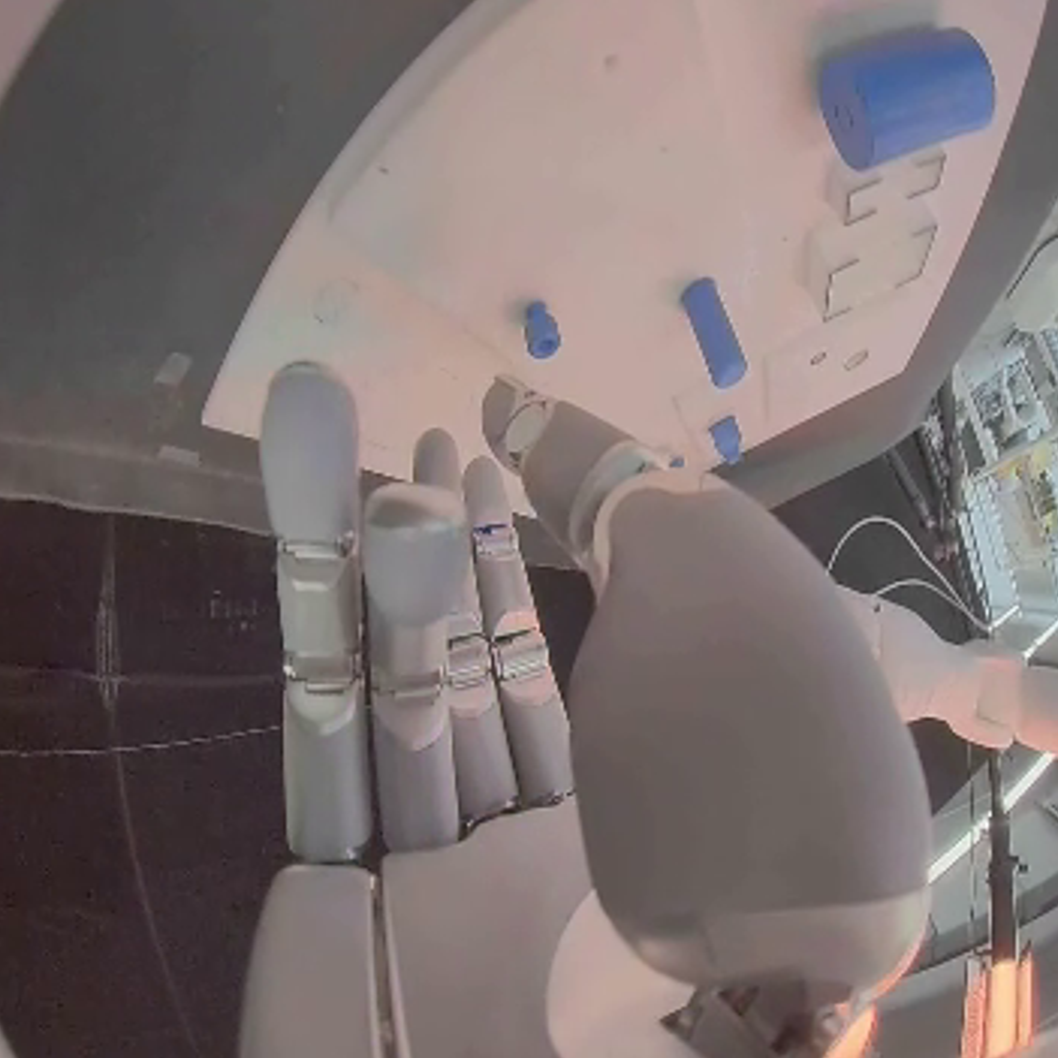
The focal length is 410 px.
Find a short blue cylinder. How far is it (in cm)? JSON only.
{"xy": [718, 345], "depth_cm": 15.7}
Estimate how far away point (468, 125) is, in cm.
8.3
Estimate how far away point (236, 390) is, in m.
0.139
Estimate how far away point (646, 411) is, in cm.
26.8
